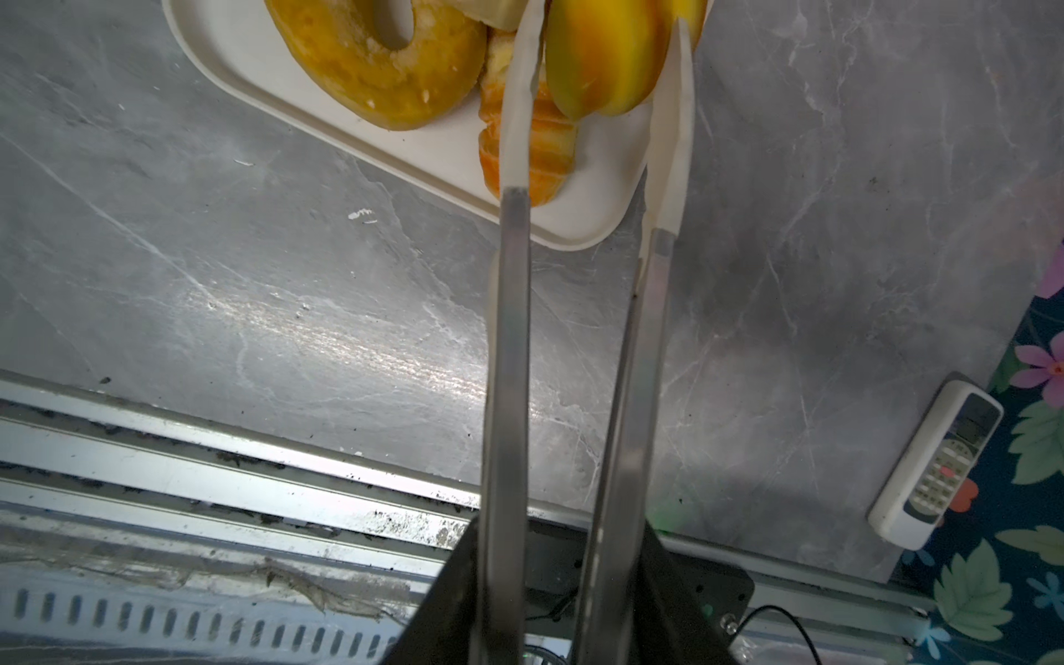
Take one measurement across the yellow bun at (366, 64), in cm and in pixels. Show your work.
Real span: about 7.2 cm
Opposite edges: (300, 64), (482, 64)
Span in the image = 482 - 300 = 182 px
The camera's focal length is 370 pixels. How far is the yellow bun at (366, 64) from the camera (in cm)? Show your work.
Depth = focal length * real span / span in the image = 370 * 7.2 / 182 = 14.6 cm
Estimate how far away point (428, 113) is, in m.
0.162
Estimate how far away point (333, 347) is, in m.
0.204
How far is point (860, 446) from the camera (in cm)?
29.9
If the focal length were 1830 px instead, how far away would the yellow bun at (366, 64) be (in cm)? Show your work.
Depth = focal length * real span / span in the image = 1830 * 7.2 / 182 = 72.4 cm
